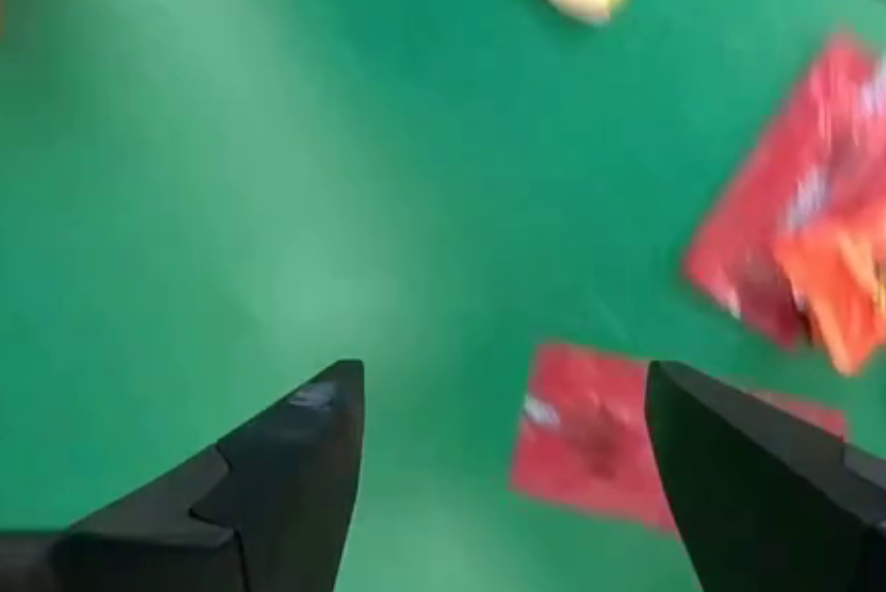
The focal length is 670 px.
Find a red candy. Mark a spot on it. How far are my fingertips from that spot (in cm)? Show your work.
Where the fingertips would meet: pixel (524, 401), depth ≈ 10.9 cm
Red candy: pixel (596, 437), depth ≈ 23.5 cm
Forward = object depth - fingertip depth = 23.5 - 10.9 = 12.6 cm
Right of the fingertips ≈ 3.8 cm
Down from the fingertips ≈ 3.4 cm
Distance = √(forward² + right² + down²) = √(12.6² + 3.8² + 3.4²) = 13.6 cm
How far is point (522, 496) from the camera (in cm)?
23.3
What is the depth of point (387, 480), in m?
0.23
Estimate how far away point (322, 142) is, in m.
0.25
